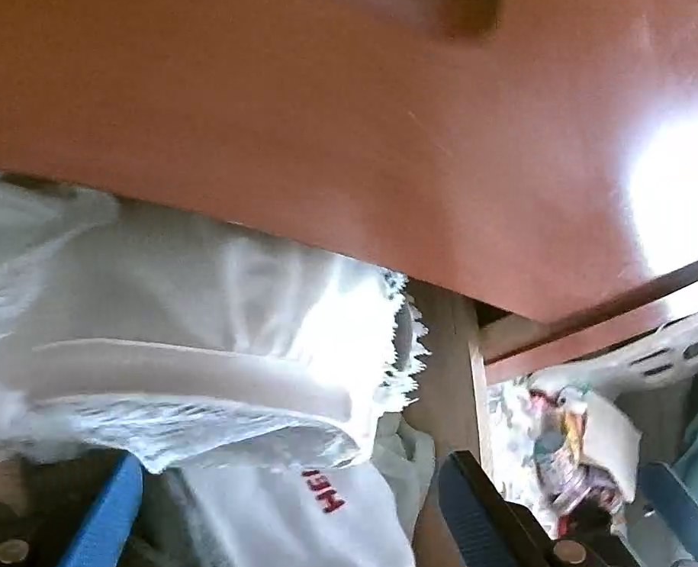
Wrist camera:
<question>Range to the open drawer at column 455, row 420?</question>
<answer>0.23m</answer>
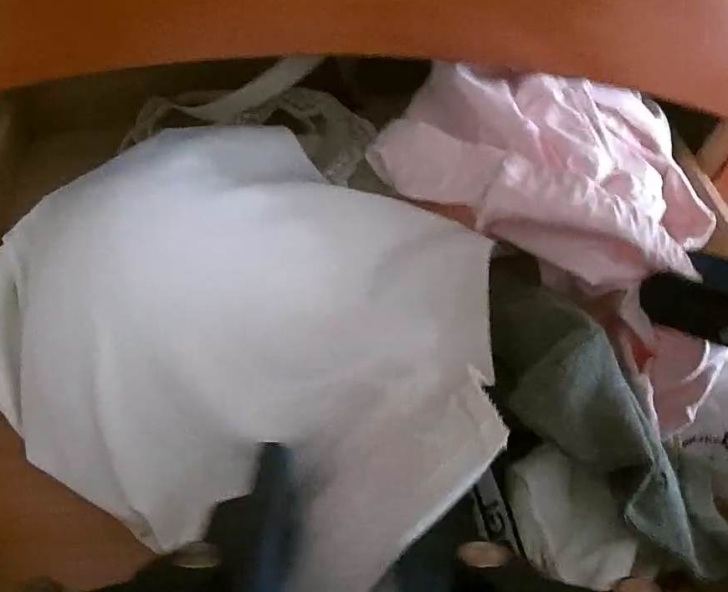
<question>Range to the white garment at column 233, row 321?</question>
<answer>0.13m</answer>
